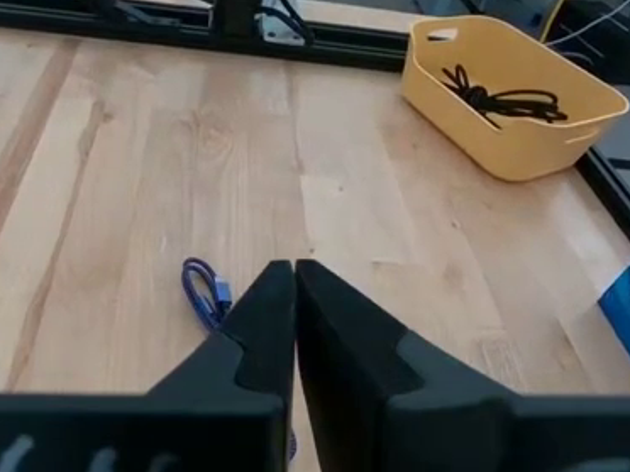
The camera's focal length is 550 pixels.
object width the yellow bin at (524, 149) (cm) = 19.8
